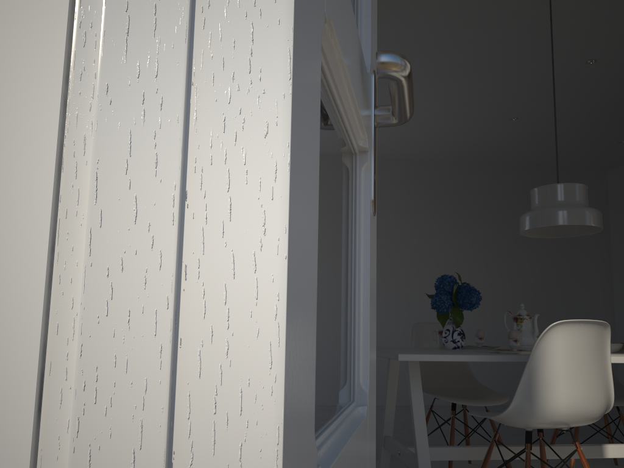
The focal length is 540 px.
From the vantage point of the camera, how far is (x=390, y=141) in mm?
5279

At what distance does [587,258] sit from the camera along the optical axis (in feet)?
19.5

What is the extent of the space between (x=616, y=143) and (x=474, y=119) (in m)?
1.63

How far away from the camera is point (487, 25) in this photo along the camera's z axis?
3.24 m

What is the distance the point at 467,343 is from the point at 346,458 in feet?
17.8

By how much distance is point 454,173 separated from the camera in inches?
230

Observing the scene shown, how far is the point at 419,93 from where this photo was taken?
419 centimetres

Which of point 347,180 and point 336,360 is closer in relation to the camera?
point 347,180

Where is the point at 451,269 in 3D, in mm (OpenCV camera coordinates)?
(1470, 147, 5703)

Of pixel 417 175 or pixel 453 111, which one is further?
pixel 417 175

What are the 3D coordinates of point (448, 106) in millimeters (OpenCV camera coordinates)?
(1120, -1218, 4420)

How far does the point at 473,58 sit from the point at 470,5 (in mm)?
636

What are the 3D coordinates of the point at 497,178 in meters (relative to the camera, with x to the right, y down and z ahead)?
(2.03, -0.84, 5.91)

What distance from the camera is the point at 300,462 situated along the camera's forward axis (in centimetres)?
32

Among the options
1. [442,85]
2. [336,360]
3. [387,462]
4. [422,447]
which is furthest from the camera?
[336,360]

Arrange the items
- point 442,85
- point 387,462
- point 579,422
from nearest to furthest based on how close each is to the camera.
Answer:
point 579,422 < point 387,462 < point 442,85

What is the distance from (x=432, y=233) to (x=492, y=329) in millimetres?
1180

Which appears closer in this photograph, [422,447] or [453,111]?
[422,447]

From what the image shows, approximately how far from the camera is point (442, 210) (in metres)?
5.77

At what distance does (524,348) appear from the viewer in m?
2.55

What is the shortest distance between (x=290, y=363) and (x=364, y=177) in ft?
1.56

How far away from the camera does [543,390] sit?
189cm

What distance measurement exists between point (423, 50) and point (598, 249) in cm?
367
